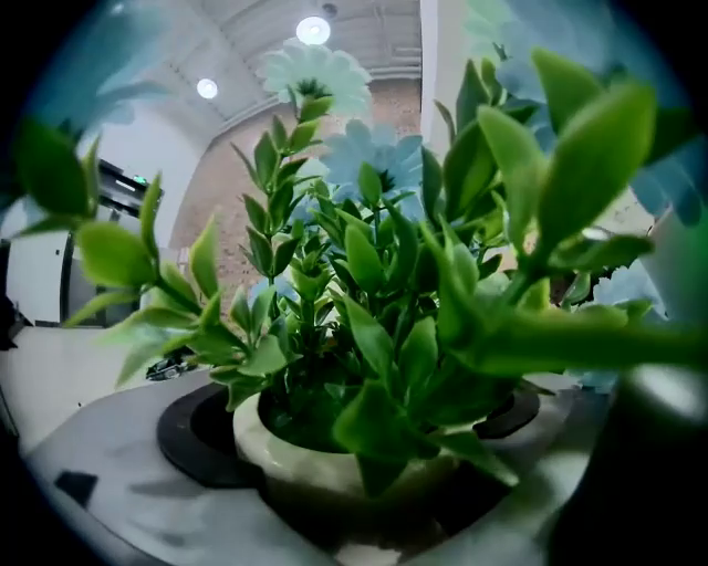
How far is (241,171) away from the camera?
227.6cm

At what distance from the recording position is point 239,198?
214.6 centimetres

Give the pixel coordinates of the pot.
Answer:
[322,458]
